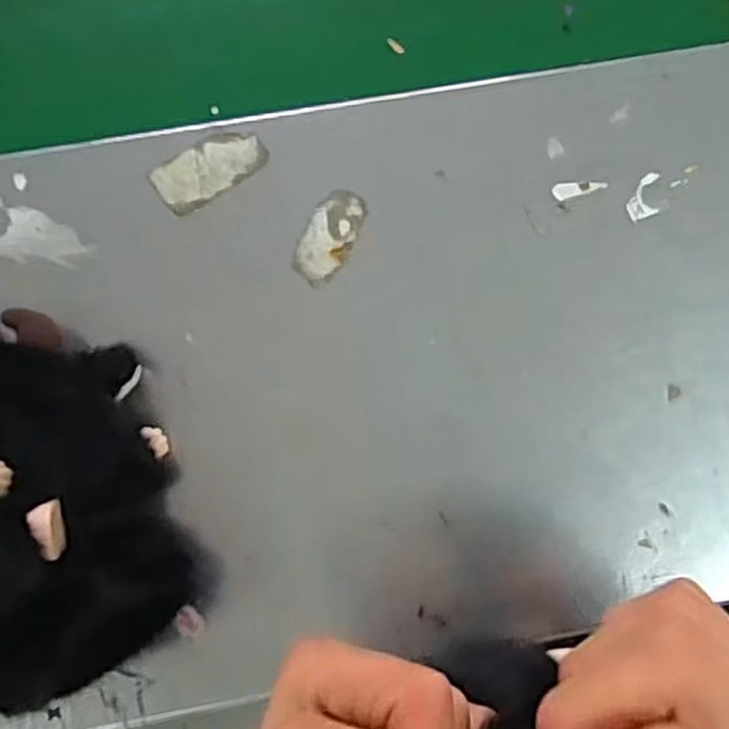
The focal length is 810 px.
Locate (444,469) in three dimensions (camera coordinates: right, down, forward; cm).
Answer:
(3.4, 4.3, 33.0)

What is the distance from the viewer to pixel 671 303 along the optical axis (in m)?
0.328

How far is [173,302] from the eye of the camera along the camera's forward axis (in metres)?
0.355

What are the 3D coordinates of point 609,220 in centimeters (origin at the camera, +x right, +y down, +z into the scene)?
(10.7, -6.3, 33.8)

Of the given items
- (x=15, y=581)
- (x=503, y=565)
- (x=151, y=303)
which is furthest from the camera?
(x=151, y=303)

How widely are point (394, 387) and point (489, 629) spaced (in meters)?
0.103

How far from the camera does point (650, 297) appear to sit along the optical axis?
1.083ft

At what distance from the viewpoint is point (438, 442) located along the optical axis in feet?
1.091

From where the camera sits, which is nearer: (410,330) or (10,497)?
(10,497)

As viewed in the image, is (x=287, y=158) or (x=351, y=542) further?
(x=287, y=158)

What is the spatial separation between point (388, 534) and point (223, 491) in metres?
0.069

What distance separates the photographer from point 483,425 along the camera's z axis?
1.092ft

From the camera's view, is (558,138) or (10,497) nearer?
(10,497)

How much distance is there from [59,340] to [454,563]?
17.9 centimetres

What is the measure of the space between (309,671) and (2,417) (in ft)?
0.554

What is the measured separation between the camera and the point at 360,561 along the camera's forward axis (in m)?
0.326

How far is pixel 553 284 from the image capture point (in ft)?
1.108

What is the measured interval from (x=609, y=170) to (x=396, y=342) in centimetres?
12.1

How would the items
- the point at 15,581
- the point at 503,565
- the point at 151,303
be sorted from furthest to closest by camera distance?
the point at 151,303 → the point at 503,565 → the point at 15,581

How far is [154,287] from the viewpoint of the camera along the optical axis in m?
0.358

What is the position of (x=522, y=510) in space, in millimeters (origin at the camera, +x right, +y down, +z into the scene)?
(65, 59, 324)

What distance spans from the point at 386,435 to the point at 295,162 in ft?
0.415

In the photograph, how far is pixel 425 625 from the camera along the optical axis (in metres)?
0.317
